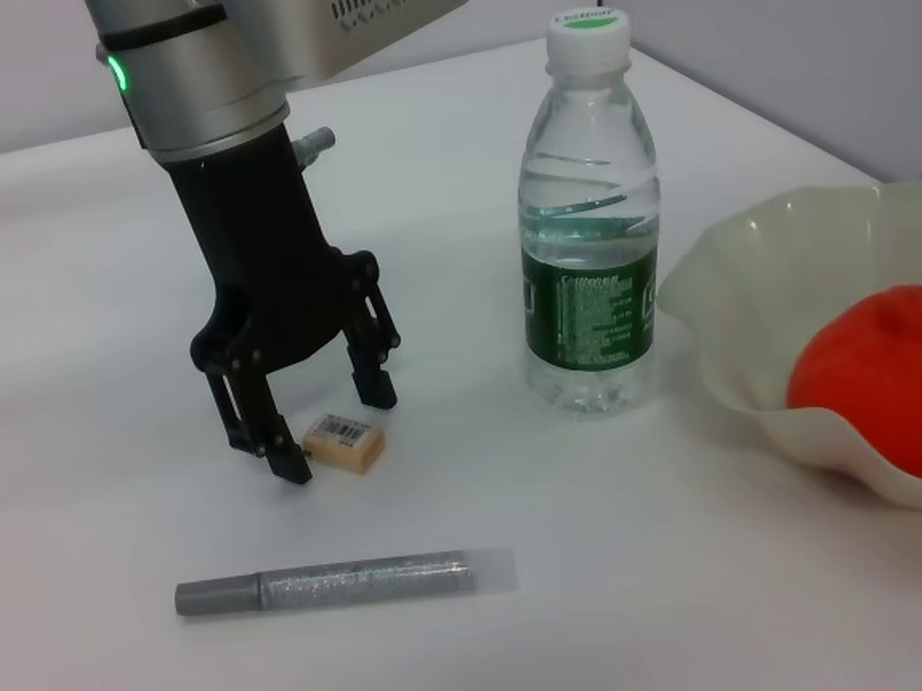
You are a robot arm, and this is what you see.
Query: Estimate the true distance between the desk at 58,404 and the eraser at 342,441.
Result: Approx. 163 mm
Query: What's your best estimate of how long the eraser at 342,441 is?
Result: Approx. 36 mm
Query: Estimate the camera's range to the eraser at 342,441.
Result: Approx. 438 mm
